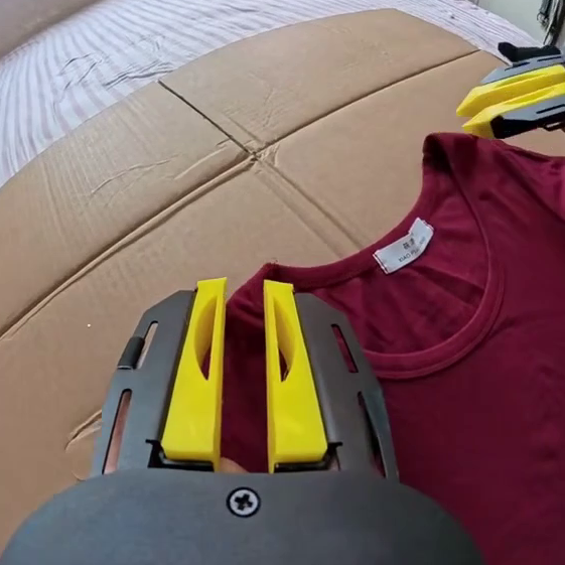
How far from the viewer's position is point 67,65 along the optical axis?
570mm

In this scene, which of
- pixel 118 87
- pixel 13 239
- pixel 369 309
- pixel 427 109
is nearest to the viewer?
pixel 369 309

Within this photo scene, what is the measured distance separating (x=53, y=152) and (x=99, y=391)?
16.80 inches

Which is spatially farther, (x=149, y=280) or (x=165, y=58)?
(x=165, y=58)

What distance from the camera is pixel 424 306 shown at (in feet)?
0.85

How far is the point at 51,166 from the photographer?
347 millimetres

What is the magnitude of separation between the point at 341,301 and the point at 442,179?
21.4 centimetres

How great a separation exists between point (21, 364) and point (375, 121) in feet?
1.88

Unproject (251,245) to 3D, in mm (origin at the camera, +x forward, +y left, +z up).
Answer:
(293, 32, 39)

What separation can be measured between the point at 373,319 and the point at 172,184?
0.28 meters

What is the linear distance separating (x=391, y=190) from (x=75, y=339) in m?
0.40

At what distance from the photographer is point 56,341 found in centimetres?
24.8

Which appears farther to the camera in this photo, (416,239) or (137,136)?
(137,136)

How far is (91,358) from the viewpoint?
0.800 ft

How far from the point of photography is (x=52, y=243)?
0.29m

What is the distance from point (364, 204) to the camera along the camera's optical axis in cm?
31.2

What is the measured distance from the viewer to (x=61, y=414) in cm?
21.9

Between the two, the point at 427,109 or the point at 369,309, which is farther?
the point at 427,109

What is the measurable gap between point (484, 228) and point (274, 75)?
402 millimetres

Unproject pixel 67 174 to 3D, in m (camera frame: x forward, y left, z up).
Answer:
(0.337, 0.326, 0.172)

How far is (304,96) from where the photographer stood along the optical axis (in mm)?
391

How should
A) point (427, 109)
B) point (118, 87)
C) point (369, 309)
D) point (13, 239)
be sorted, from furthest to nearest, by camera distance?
point (118, 87)
point (427, 109)
point (13, 239)
point (369, 309)

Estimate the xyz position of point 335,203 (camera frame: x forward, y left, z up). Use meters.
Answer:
(0.312, -0.061, 0.088)
